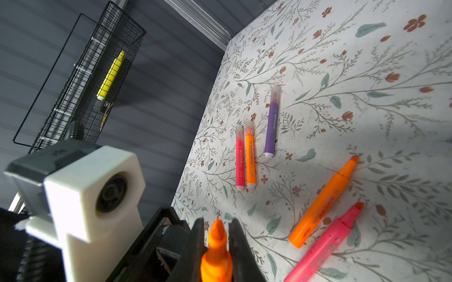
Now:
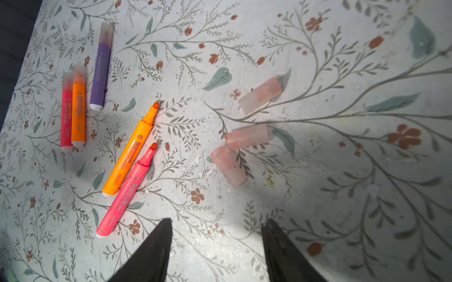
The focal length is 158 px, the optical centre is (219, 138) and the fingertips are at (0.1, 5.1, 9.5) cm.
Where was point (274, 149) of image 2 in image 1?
out of view
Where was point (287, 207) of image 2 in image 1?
out of view
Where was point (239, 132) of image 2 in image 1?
out of view
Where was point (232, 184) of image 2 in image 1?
out of view
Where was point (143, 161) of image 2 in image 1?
[346, 221]
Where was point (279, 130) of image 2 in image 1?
out of view
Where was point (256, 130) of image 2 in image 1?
out of view
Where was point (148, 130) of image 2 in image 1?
[344, 185]
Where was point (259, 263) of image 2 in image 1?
out of view
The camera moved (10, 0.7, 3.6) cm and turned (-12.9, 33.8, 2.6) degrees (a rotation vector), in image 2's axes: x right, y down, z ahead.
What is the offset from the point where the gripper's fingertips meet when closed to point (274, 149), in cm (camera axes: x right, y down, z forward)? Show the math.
Match in image 1: out of view, so can't triangulate
Estimated depth ≈ 13.5 cm
Right of the camera = (x − centre x) × depth ÷ focal length = (274 − 219) × 13.5 ÷ 158 = 4.7 cm
Down from the camera = (y − centre y) × depth ÷ focal length = (149 − 138) × 13.5 ÷ 158 = 0.9 cm
From the fingertips = (right, down, depth) − fingertips = (4.7, 0.9, 13.5) − (0.1, 5.1, 9.5) = (4.6, -4.2, 4.0) cm
If I closed now, would that point be between the fingertips? no
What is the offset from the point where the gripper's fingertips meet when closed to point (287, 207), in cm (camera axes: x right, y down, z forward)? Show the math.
Match in image 1: out of view, so can't triangulate
Estimated depth ≈ 12.4 cm
Right of the camera ≈ 5.4 cm
Down from the camera ≈ 5.1 cm
From the fingertips = (right, down, depth) − fingertips = (5.4, 5.1, 12.4) − (0.1, 5.1, 9.5) = (5.3, 0.0, 2.9) cm
If I closed now, would that point be between the fingertips? no
